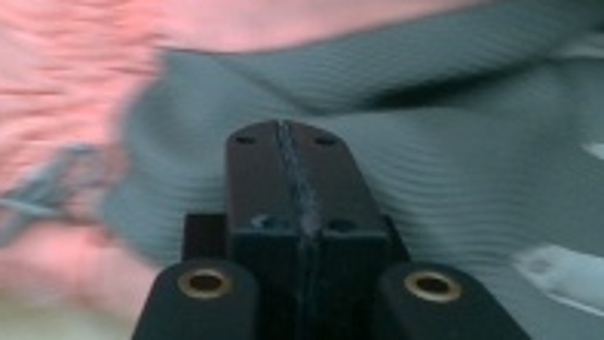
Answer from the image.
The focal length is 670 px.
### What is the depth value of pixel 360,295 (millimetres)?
It's roughly 77 mm from the lens.

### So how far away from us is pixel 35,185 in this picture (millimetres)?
That's 127 mm.

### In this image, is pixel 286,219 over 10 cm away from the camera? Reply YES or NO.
NO

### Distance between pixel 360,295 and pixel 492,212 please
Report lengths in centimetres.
My estimate is 4 cm.

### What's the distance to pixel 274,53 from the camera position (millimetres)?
Its depth is about 135 mm.

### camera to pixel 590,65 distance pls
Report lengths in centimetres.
Approximately 15 cm.

